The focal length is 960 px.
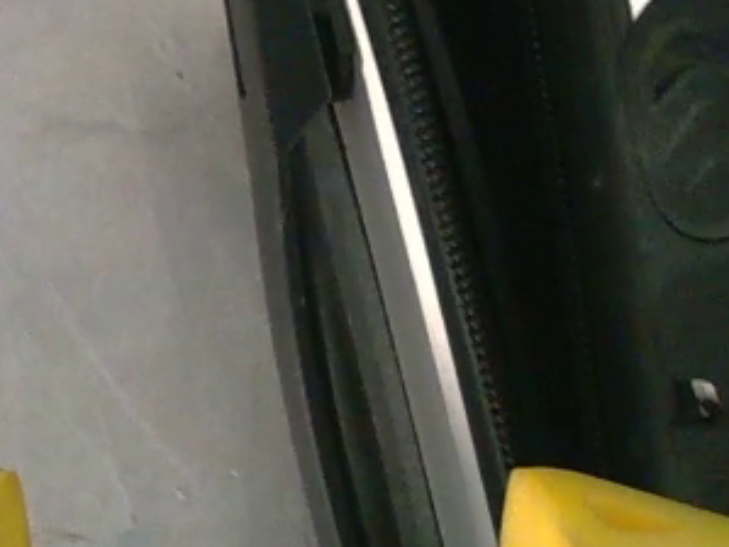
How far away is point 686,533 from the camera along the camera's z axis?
81 millimetres

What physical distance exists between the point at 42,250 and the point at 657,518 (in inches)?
6.29

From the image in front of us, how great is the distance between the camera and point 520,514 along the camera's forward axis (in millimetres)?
93

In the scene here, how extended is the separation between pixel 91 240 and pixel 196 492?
0.061 metres

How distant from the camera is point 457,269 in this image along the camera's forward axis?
0.429 ft

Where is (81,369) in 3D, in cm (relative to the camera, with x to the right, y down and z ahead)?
(-6.3, 2.1, 21.1)

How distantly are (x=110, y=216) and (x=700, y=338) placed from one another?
144mm

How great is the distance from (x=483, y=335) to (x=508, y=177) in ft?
0.072

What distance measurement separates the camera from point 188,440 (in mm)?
218

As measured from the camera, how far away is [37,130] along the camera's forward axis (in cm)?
20.9

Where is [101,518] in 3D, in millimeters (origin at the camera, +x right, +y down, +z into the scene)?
(-58, 53, 211)

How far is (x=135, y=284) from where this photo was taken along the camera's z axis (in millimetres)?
215

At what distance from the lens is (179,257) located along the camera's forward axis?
0.219 m

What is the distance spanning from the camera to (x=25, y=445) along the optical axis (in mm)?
206

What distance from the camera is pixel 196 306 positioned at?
22.0 cm

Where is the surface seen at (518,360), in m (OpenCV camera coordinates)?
(0.020, 0.011, 0.132)
